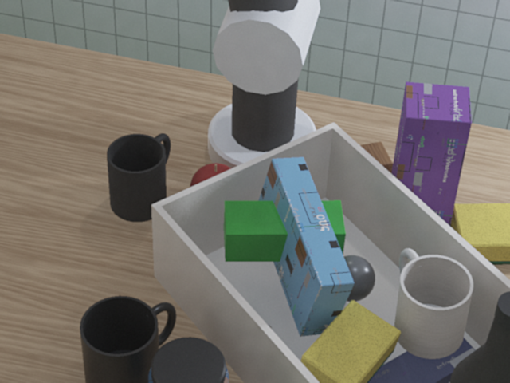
How far does the sponge at (351,347) lie from the point of view of this shot? Measure in meters. Number only.
1.25
How far does the mug at (433,290) lie from the point of view of this shot? Measure in meters. Number only.
1.32
How far does pixel (366,98) lie from the point of view of this shot? Measure in meters. Number only.
1.89
How far does pixel (248,288) lie from the point of view of this shot? Measure in meters. Number only.
1.41
How far does pixel (492,207) lie from the point of view of this shot? Measure in meters. Number only.
1.48
